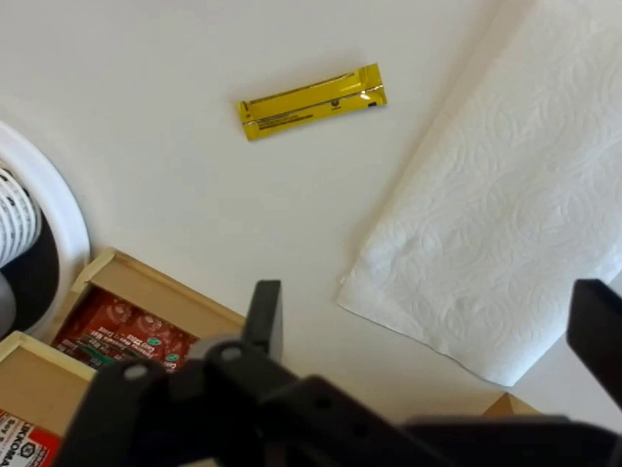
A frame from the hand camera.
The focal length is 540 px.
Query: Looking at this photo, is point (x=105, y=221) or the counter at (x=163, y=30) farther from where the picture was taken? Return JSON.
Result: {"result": "point (x=105, y=221)"}
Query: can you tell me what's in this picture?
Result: a gripper is over a white surface with a shiny yellow packet, a white paper towel, some open boxes holding red packets, and a round white object at the left edge.
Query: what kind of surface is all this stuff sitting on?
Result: it's all on a plain white surface.
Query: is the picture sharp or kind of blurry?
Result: a bit soft, but clear enough
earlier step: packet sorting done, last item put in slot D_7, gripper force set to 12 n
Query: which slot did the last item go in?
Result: slot D_7
